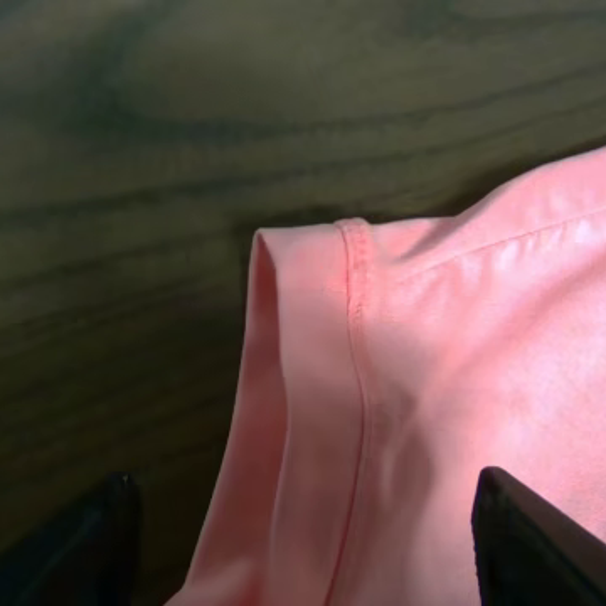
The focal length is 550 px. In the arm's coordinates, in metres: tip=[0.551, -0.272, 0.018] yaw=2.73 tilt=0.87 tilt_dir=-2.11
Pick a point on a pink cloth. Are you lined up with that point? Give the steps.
Pink cloth: pixel (571, 335)
Spot straight below the gripper: (277, 502)
Error right in the image ~ 0.073 m
Error up in the image ~ 0.040 m
Image right, in the arm's axes = (cos(yaw), sin(yaw)) = (cos(2.73), sin(2.73)) = (-0.916, 0.400)
Image up, in the arm's axes = (-sin(yaw), cos(yaw)) = (-0.400, -0.916)
Move = error right * image right + error up * image up = 0.073 * (-0.916, 0.400) + 0.040 * (-0.400, -0.916) = (-0.083, -0.007) m
New position = tip + move = (0.551, -0.272) + (-0.083, -0.007) = (0.468, -0.279) m
Length of the move = sqrt((-0.083)**2 + (-0.007)**2) = 0.083 m
Lined up (within 0.02 m)? 0.083 >= 0.02, so no
